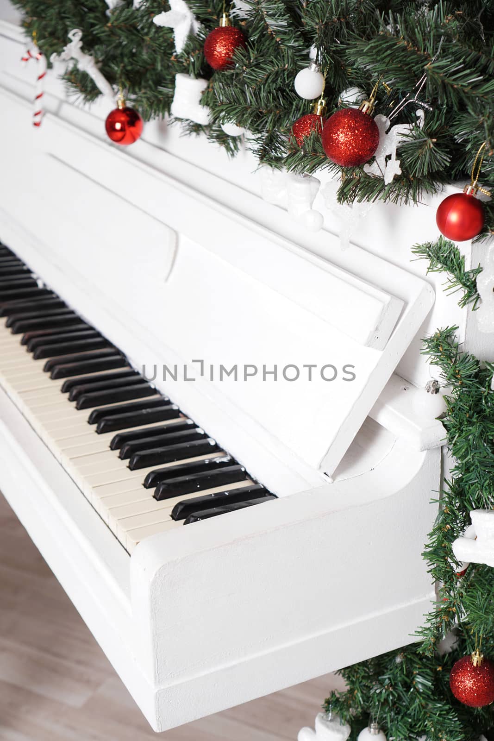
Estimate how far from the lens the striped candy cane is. 59.1in
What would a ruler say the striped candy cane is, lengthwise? 3.8in
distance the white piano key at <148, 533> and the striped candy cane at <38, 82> 27.3in
